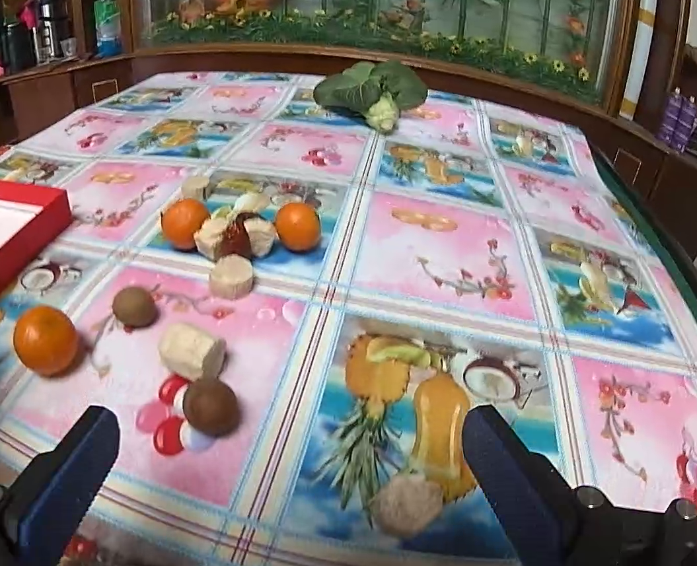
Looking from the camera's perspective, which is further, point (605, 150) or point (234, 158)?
point (605, 150)

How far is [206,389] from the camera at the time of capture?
0.505 ft

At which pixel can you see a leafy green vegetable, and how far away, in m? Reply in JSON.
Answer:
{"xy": [370, 91], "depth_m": 0.454}

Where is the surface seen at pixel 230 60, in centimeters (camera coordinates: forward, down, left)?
(120.0, -76.8, 37.8)

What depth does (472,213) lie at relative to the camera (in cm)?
33.5

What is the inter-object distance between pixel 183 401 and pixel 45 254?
185mm

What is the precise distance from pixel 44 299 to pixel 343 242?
0.204m

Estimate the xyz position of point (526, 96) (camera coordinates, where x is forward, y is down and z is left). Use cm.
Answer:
(115.1, -60.6, -60.6)

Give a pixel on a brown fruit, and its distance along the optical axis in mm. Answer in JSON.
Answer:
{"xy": [210, 405], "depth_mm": 150}

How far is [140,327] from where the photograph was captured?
0.198 metres

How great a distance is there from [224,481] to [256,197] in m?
0.231

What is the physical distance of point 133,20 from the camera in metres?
1.141

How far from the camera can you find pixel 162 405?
0.165m

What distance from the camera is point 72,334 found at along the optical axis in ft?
0.540

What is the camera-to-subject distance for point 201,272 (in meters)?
0.239

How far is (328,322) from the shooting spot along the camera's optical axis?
0.721 feet

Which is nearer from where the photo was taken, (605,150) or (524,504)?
(524,504)

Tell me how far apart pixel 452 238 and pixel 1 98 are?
231.1 centimetres

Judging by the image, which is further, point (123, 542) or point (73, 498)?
point (123, 542)
